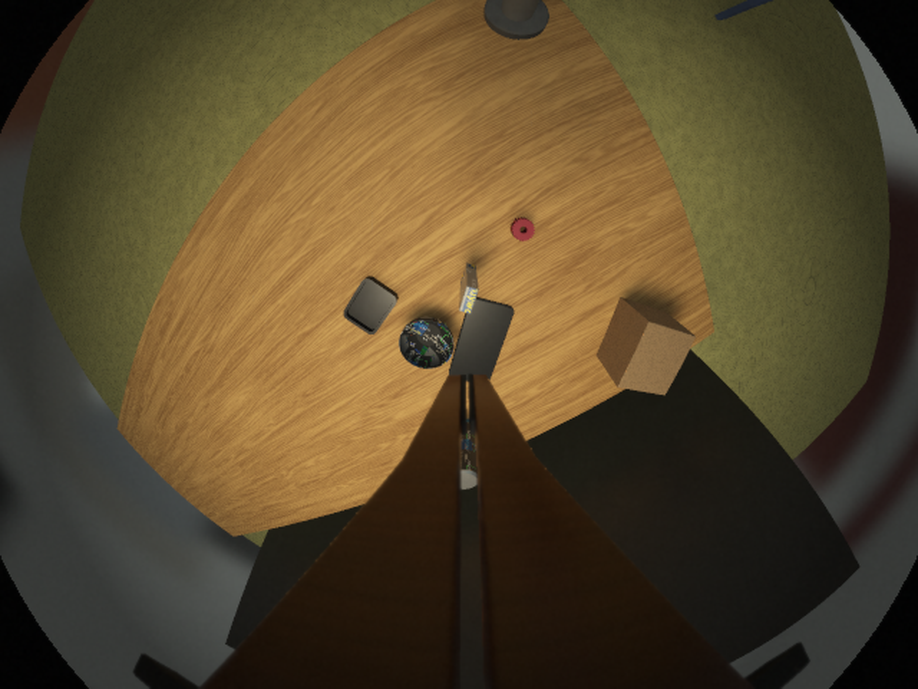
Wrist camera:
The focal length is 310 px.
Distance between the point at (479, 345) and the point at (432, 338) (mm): 77
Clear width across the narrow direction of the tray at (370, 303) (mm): 53
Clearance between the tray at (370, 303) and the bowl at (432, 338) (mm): 32
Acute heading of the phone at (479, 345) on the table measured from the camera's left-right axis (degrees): 76
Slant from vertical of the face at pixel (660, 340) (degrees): 90
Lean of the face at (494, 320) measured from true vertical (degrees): 90
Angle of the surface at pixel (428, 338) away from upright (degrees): 88
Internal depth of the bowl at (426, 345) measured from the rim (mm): 36
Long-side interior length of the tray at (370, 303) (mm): 70
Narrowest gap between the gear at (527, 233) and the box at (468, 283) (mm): 70
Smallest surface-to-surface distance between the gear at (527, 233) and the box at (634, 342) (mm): 184
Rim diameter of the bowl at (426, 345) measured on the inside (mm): 82
